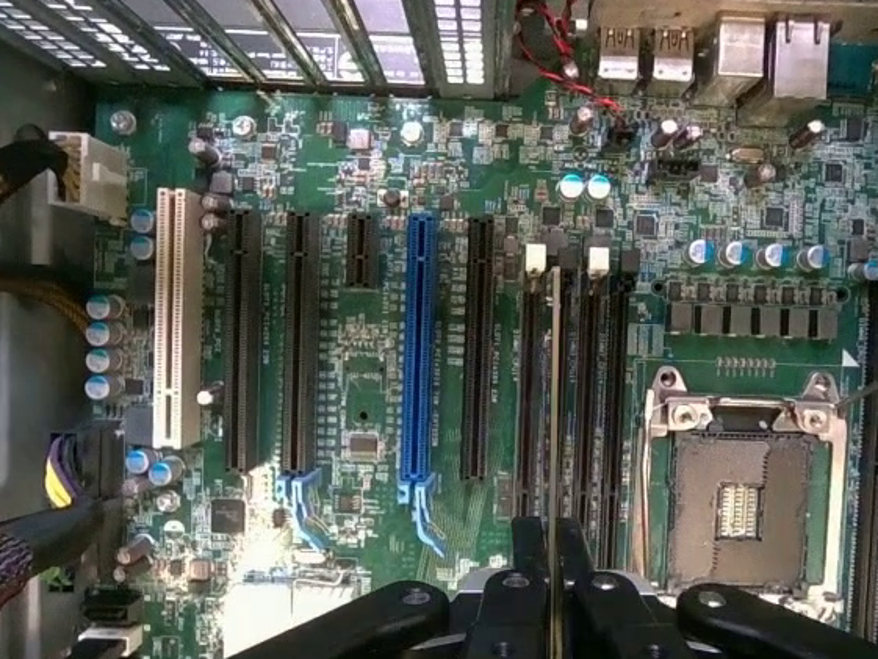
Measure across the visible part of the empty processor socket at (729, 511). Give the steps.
Real size ≈ 4.8 cm
Opposite edges: (674, 510), (805, 513)
Apparent size = √((805 - 674)² + (513 - 510)²) = 131 px
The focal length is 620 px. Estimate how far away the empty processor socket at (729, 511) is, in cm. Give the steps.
Depth = focal length · real size / apparent size = 620 · 4.8 / 131 = 22.7 cm
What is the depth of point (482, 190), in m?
0.216
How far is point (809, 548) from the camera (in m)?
0.222
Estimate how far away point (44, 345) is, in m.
0.199
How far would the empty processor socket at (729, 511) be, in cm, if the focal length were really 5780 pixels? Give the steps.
Depth = focal length · real size / apparent size = 5780 · 4.8 / 131 = 211.8 cm
